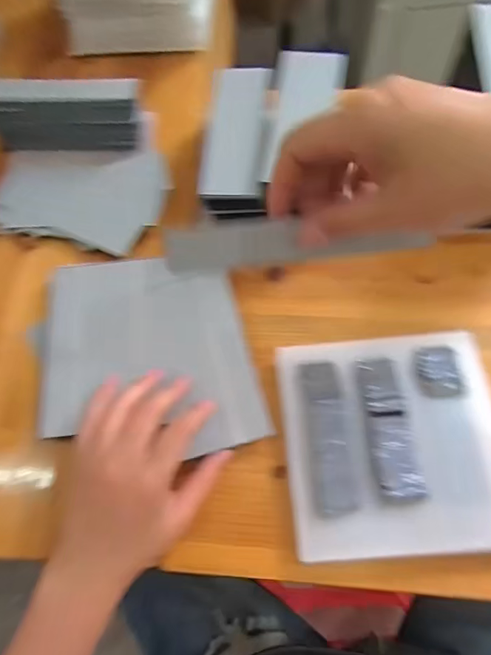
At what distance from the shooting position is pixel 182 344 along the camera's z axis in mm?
364

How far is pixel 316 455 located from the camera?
1.061ft

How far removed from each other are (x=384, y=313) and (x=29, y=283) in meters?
0.339

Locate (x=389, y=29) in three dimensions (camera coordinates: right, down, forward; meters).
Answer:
(0.311, -0.644, 0.928)

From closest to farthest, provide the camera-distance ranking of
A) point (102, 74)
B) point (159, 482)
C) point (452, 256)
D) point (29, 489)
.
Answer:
point (159, 482) → point (29, 489) → point (452, 256) → point (102, 74)

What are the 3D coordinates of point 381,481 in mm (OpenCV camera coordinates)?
(100, 113, 315)

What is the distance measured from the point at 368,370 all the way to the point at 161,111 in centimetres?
37.0

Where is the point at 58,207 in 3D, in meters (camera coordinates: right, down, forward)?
(-0.189, -0.121, 0.432)

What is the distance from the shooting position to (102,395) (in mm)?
322

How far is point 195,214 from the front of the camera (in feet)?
1.420

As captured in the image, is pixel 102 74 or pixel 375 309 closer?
pixel 375 309

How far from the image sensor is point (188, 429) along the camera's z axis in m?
0.315

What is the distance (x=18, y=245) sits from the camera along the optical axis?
0.430 m

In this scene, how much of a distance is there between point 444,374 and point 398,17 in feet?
2.965

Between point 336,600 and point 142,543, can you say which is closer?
point 142,543

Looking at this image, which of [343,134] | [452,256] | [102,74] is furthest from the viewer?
[102,74]

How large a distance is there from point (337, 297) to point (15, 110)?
1.214ft

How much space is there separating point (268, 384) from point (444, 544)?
16.8 cm

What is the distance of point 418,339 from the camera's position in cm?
35.8

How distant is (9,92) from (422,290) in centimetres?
44.8

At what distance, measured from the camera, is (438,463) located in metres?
0.318

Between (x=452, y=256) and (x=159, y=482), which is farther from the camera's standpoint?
(x=452, y=256)

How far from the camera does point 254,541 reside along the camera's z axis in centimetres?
32.1
